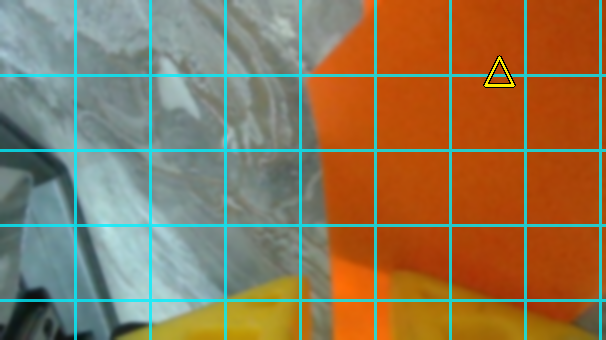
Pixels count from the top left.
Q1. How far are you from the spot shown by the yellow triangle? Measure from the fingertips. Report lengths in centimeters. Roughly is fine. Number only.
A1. 6

